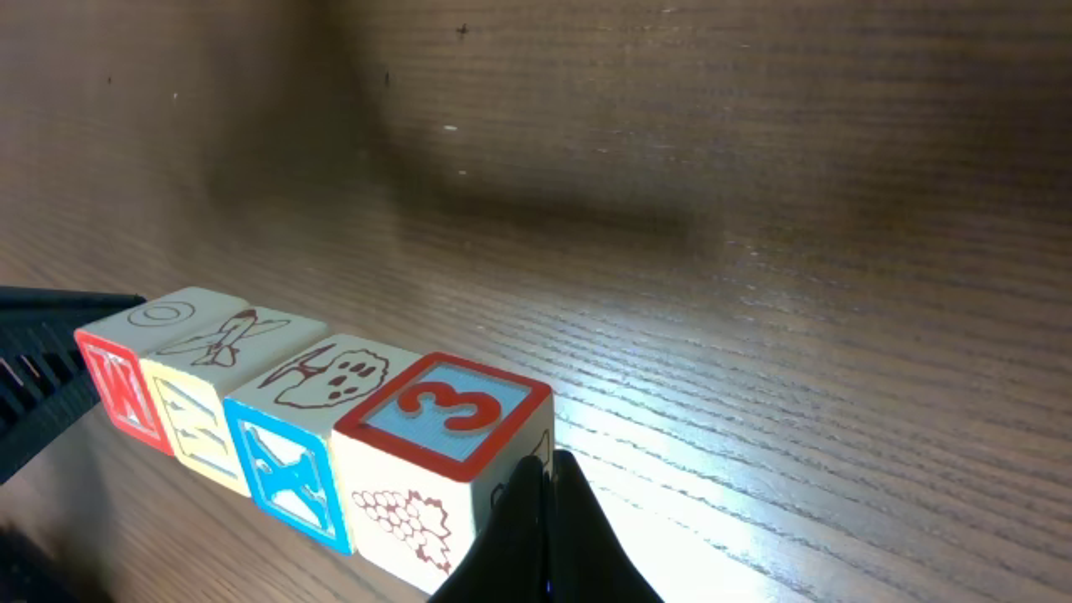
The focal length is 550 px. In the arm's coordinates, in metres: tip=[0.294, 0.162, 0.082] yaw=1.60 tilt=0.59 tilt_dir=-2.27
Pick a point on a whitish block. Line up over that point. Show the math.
Whitish block: pixel (285, 409)
Spot straight below the gripper: (657, 393)
Error right in the picture ~ -0.046 m
Error up in the picture ~ 0.012 m (measured parallel to the ground, though from here the point appears below the landing spot)
Picture right, in the arm's axes = (cos(yaw), sin(yaw)) = (cos(1.60), sin(1.60)) = (-0.029, 1.000)
Picture up, in the arm's axes = (-sin(yaw), cos(yaw)) = (-1.000, -0.029)
Move = error right * picture right + error up * picture up = -0.046 * (-0.029, 1.000) + 0.012 * (-1.000, -0.029) = (-0.011, -0.046) m
Goal = tip + move = (0.294, 0.162) + (-0.011, -0.046) = (0.283, 0.116) m
Distance to move = sqrt((-0.011)**2 + (-0.046)**2) = 0.047 m
Lined up before the move (within 0.02 m)? 0.047 >= 0.02, so no
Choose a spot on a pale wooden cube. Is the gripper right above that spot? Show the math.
Pale wooden cube: pixel (432, 441)
Spot straight below the gripper: (657, 393)
Error right in the picture ~ -0.014 m
Error up in the picture ~ 0.010 m (measured parallel to the ground, though from here the point appears below the landing spot)
Picture right, in the arm's axes = (cos(yaw), sin(yaw)) = (cos(1.60), sin(1.60)) = (-0.029, 1.000)
Picture up, in the arm's axes = (-sin(yaw), cos(yaw)) = (-1.000, -0.029)
Move = error right * picture right + error up * picture up = -0.014 * (-0.029, 1.000) + 0.010 * (-1.000, -0.029) = (-0.010, -0.014) m
Goal = tip + move = (0.294, 0.162) + (-0.010, -0.014) = (0.284, 0.148) m
Distance to move = sqrt((-0.010)**2 + (-0.014)**2) = 0.017 m
Lined up (within 0.02 m)? 0.017 < 0.02, so yes
